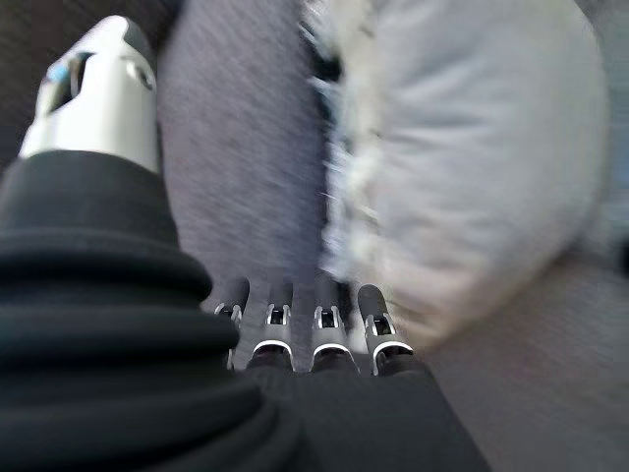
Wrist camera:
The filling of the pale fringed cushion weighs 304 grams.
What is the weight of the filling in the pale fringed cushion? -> 304 grams
Where along the depth axis is the spot at pixel (289,239), counting from the camera? Measure in cm. No need to be exact. -> 26 cm.
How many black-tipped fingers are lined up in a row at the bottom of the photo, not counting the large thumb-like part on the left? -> There are four black-tipped fingers in the row.
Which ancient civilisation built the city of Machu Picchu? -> Machu Picchu was built by the Inca civilisation.
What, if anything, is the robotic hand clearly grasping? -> Nothing is clearly grasped
Let me know the depth of the cushion at (473,188). Measure in cm. No need to be exact. -> 20 cm.
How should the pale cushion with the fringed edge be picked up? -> It should be gripped gently by its padded body, taking care not to pull on the fringe.
